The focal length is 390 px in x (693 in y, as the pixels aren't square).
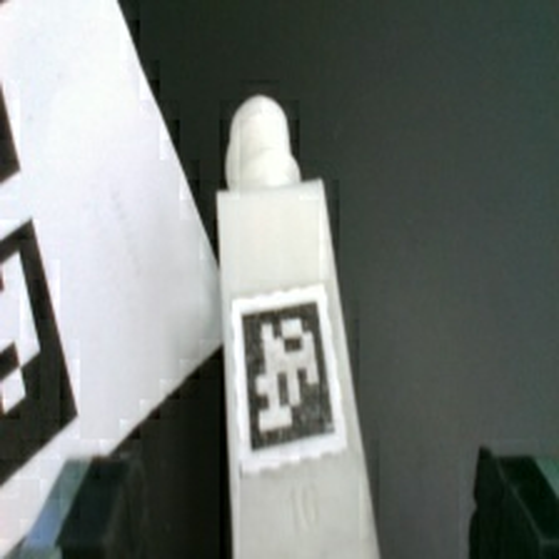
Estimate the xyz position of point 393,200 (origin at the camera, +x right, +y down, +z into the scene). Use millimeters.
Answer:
(42, -16, 151)

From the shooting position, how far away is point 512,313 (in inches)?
5.48

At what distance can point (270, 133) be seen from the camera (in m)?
0.125

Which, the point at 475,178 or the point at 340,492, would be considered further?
the point at 475,178

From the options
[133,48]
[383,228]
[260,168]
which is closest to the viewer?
[260,168]

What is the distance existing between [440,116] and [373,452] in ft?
0.299

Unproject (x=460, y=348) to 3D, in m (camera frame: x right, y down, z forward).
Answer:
(0.060, 0.014, 0.134)

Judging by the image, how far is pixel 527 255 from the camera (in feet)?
0.483

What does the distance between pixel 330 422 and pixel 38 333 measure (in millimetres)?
96

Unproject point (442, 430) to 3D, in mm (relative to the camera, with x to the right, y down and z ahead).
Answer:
(50, 27, 124)

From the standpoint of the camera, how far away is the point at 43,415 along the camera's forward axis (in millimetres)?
118

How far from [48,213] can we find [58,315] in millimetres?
25

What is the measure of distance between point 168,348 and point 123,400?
1.6cm

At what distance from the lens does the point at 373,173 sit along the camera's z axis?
15.5 cm

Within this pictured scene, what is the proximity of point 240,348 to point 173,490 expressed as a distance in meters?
0.037

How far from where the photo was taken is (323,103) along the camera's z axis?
165 millimetres

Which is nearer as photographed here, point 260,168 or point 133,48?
point 260,168

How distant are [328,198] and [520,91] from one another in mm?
96

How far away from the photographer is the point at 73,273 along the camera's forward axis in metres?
0.133

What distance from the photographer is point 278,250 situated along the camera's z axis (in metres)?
0.106

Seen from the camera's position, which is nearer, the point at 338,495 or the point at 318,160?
the point at 338,495

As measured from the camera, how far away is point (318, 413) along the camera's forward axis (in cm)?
9.3

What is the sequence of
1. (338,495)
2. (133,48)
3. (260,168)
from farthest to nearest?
(133,48)
(260,168)
(338,495)
